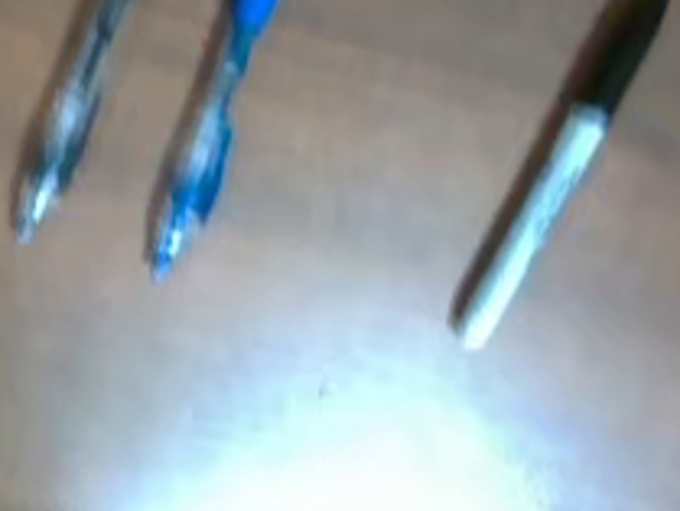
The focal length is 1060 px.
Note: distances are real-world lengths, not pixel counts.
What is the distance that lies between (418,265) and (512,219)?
3.6 centimetres

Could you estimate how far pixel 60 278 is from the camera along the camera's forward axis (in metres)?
0.35

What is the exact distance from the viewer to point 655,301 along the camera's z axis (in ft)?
1.38

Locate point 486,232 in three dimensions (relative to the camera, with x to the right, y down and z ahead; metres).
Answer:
(0.048, -0.008, 0.394)

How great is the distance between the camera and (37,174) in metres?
0.34

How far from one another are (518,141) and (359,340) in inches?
3.46

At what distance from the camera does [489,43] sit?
374 millimetres

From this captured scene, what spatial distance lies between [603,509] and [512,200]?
13.1 centimetres

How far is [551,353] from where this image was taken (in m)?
0.41

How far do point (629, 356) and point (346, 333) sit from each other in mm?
107

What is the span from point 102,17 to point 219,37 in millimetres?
40

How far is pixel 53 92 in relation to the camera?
0.33 meters

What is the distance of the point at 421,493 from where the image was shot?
0.42m

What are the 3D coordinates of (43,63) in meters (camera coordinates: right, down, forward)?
(-0.095, -0.062, 0.330)

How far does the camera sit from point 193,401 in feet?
1.25

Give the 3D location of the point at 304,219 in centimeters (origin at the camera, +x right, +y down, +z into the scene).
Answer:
(-1.4, -1.2, 37.2)

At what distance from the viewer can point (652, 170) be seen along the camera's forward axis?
405mm
